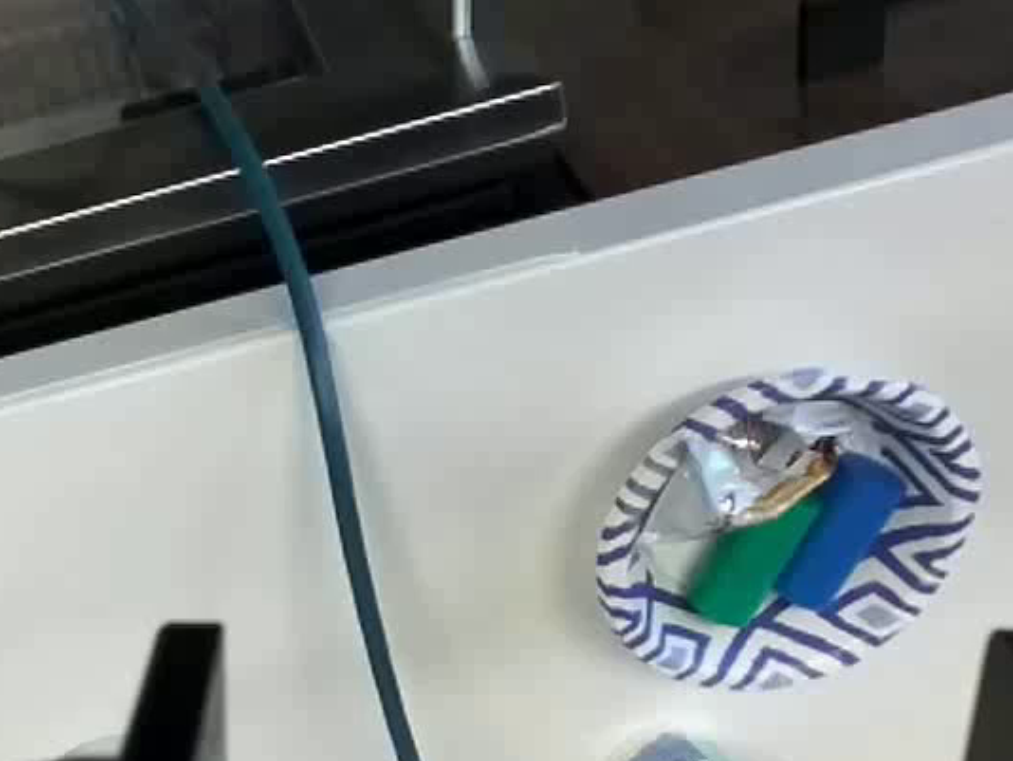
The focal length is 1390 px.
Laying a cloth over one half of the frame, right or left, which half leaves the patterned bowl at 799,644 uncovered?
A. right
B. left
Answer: B. left
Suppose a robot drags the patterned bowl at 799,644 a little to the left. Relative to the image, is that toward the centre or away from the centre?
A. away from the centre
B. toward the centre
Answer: B. toward the centre
